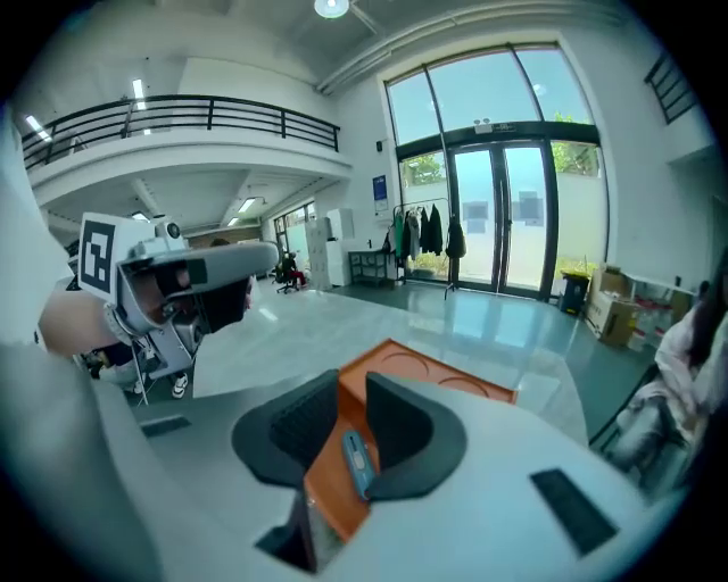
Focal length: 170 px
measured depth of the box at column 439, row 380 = 224 mm
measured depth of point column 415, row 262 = 3204 mm
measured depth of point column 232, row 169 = 2180 mm
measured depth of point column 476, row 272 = 2492 mm
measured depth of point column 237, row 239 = 5532 mm
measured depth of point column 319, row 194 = 3963 mm
